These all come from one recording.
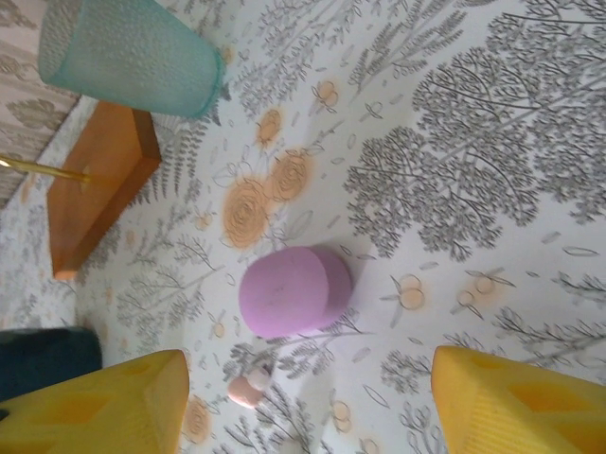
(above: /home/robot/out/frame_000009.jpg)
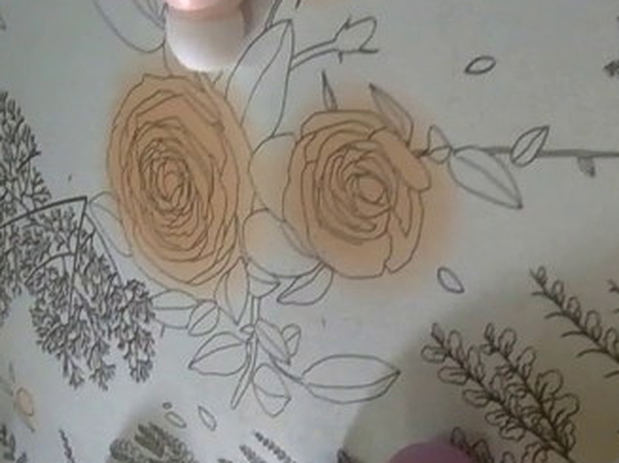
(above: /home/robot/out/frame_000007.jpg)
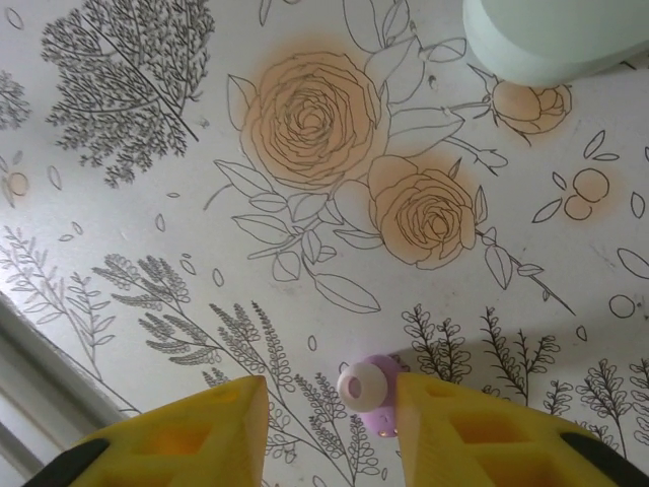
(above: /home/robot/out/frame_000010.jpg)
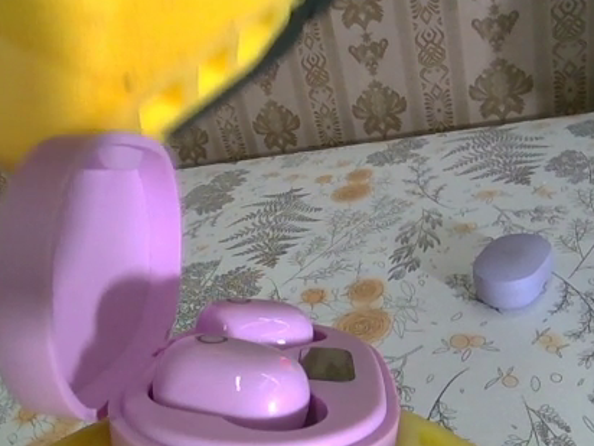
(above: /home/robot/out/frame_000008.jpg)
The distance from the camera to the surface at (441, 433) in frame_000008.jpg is 7.8 centimetres.
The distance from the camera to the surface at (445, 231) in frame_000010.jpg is 10.7 centimetres.
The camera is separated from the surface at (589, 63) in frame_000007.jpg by 8.6 centimetres.
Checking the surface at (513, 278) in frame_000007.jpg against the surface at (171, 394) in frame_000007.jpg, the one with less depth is the surface at (513, 278) in frame_000007.jpg.
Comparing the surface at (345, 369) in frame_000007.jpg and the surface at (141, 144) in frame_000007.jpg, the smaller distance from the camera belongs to the surface at (345, 369) in frame_000007.jpg.
